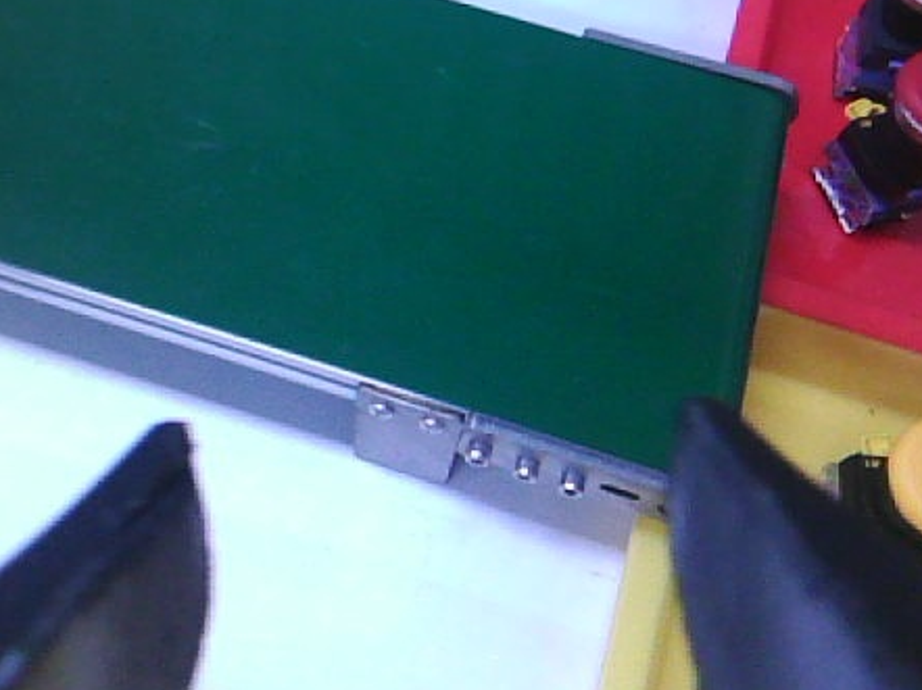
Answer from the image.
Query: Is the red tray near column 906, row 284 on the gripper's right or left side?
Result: right
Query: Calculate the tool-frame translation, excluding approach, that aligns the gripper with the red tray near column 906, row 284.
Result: 0.182 metres to the right; 0.097 metres down
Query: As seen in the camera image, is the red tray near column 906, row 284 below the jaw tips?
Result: nope
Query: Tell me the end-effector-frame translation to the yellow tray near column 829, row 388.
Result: 0.143 metres to the right; 0.123 metres down; 0.234 metres forward
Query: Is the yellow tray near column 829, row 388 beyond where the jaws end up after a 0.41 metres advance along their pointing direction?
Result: nope
